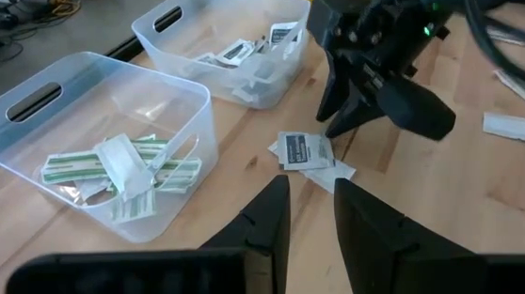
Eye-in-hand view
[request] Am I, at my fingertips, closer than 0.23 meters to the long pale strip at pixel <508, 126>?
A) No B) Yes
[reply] A
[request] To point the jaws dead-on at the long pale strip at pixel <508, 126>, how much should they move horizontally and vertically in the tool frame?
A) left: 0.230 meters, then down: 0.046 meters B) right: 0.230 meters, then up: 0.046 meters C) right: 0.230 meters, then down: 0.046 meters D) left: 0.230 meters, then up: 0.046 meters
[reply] C
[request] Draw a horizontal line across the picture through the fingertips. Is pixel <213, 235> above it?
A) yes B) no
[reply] B
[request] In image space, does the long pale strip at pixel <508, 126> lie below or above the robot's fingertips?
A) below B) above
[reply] B
